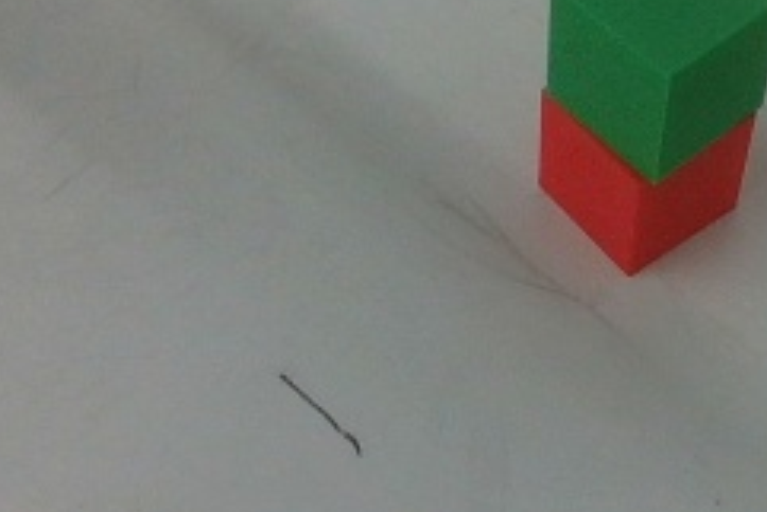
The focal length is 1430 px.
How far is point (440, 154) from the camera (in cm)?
50.9
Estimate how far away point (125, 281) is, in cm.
47.1
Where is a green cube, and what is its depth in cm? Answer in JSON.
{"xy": [666, 14], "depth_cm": 40.9}
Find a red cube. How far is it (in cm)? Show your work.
Pixel: (638, 217)
Edges: (540, 179), (736, 200)
Apparent span = √((736 − 540)² + (200 − 179)²) = 197 px
Actual span ≈ 6.8 cm
Distance = focal length × actual span ÷ apparent span = 1430 × 6.8 ÷ 197 = 49.4 cm
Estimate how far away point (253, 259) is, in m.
0.479
